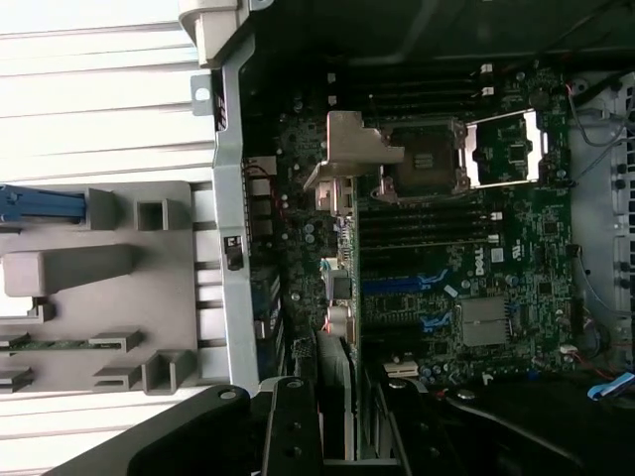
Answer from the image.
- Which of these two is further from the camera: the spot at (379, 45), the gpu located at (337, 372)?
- the spot at (379, 45)
